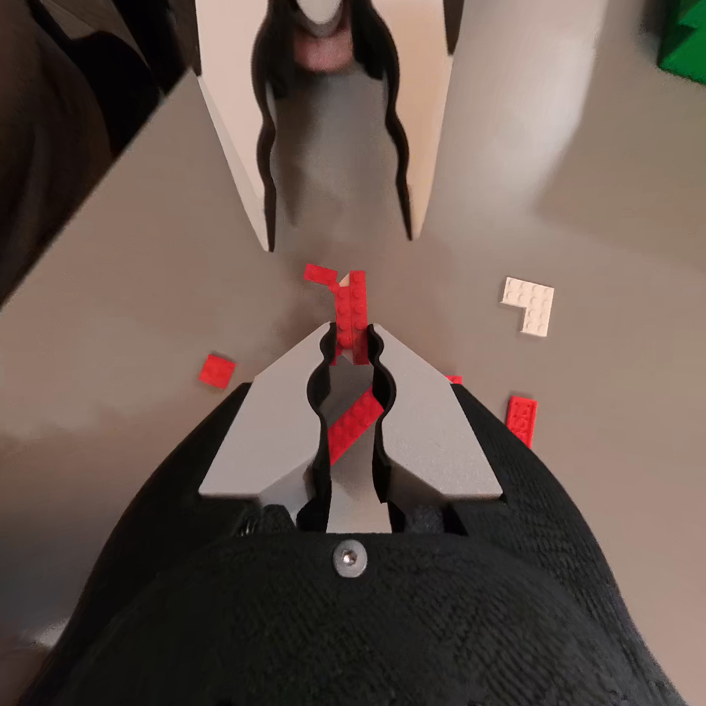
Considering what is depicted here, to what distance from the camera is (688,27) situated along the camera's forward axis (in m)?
0.190

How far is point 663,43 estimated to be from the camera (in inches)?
8.18

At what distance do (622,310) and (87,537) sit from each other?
1.160ft

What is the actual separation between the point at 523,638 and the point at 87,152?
38.6cm

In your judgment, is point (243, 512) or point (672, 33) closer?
point (243, 512)

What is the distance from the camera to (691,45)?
192 mm

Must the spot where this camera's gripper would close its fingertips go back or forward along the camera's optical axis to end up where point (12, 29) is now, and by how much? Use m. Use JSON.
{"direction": "forward", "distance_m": 0.026}

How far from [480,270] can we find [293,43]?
6.11 inches

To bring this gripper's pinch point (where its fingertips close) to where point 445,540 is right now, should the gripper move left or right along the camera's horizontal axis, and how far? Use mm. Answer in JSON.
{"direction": "right", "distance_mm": 17}

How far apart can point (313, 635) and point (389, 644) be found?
11 mm

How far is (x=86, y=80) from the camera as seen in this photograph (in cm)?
26.9

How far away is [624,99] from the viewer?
20.7 cm

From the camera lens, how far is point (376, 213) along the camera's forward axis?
0.617 feet

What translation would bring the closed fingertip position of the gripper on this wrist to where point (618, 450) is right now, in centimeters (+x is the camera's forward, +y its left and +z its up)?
(3.8, -17.2, -7.7)

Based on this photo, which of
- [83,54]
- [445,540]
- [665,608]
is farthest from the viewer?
[83,54]

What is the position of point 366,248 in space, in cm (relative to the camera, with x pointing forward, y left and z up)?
(18.6, -0.8, 6.6)

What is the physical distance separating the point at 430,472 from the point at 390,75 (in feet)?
0.474

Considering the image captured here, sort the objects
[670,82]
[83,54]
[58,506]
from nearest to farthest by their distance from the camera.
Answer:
[58,506] < [670,82] < [83,54]

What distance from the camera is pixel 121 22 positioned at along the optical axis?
941mm

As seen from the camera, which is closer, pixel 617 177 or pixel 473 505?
pixel 473 505

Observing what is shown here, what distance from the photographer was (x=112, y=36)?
0.958ft

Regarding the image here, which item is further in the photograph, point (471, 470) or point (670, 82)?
point (670, 82)

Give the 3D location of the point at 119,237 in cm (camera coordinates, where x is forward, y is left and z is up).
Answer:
(17.4, 13.7, 6.8)

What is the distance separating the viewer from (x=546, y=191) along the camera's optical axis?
198mm

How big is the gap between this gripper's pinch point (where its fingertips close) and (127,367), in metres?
0.133

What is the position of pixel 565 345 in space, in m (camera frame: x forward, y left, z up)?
(0.193, -0.139, 0.005)

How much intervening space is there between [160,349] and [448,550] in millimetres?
181
